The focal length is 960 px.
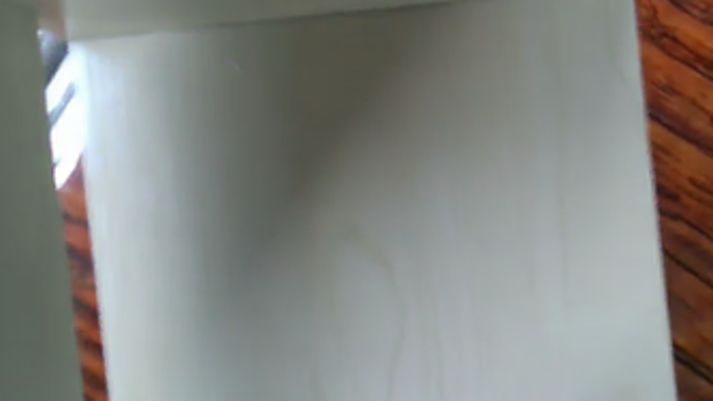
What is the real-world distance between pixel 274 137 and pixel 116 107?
47mm

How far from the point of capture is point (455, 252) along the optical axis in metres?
0.28

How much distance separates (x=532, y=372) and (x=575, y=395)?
0.047 ft

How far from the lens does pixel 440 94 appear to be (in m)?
0.28

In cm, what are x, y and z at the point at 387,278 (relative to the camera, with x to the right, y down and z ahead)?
(0.9, 2.3, 28.4)

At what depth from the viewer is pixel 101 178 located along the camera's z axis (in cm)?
29.3

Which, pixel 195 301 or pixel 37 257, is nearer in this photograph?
pixel 37 257

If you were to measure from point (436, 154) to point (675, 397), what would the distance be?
0.10 m

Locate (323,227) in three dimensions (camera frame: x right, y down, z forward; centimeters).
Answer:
(-1.0, 0.8, 28.6)

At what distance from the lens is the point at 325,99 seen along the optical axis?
28.6cm

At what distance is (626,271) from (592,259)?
1.1 centimetres

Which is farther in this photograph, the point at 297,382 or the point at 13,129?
the point at 297,382

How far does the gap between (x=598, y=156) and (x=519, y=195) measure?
2.6 cm

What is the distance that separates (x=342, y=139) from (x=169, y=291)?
0.07m

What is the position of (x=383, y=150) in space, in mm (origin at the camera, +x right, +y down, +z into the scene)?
(8, -15, 284)

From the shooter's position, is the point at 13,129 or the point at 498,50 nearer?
the point at 13,129

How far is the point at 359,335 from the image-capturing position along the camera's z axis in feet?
0.94

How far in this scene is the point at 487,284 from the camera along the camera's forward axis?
281 millimetres

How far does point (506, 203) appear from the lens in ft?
0.92

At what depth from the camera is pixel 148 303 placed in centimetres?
29.2

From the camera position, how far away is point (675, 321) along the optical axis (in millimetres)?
530
